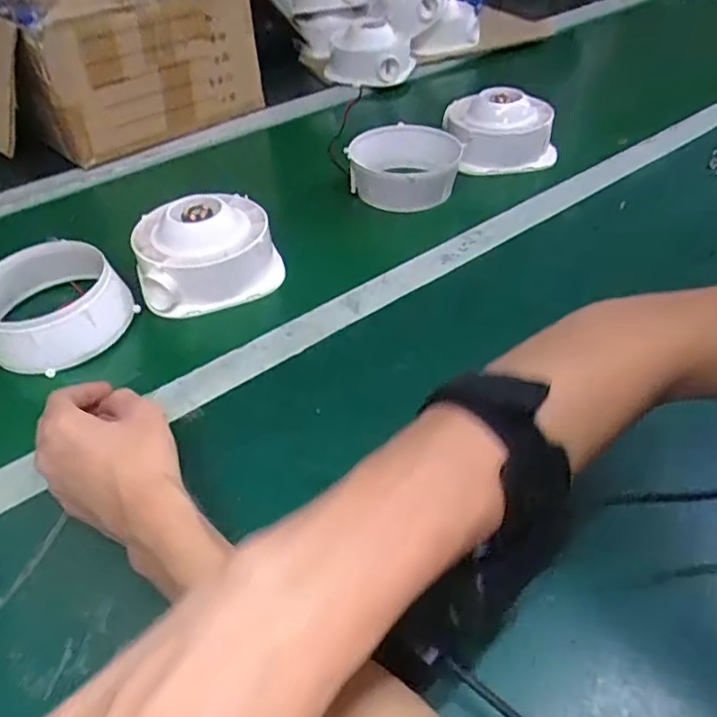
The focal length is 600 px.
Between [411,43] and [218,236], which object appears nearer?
[218,236]

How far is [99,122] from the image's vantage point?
745mm

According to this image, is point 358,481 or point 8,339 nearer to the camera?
point 358,481

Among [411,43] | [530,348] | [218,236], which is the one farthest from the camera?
[411,43]

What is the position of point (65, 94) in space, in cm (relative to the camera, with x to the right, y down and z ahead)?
(-34.2, -30.8, 70.1)

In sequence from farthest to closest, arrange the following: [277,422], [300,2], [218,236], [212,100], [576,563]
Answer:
[300,2]
[212,100]
[218,236]
[277,422]
[576,563]

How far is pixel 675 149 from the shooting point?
71.8cm

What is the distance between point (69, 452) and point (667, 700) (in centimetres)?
35.5

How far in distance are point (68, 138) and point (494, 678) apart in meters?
0.746

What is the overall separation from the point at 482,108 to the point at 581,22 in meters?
0.594

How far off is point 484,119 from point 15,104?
0.547m

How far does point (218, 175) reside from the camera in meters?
0.841

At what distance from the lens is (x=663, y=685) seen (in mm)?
315

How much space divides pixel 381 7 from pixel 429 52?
0.349ft

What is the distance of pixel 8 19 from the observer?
649mm

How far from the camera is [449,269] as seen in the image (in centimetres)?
58.0

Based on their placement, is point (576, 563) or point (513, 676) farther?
point (576, 563)

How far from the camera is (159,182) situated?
837mm

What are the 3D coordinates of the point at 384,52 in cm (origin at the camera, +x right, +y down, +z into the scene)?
(3.9, -46.2, 90.7)

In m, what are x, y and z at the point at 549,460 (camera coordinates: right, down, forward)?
(0.079, 0.042, 0.248)

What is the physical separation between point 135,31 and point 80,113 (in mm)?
117

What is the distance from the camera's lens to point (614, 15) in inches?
44.38

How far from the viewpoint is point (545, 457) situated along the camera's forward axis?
0.247 m
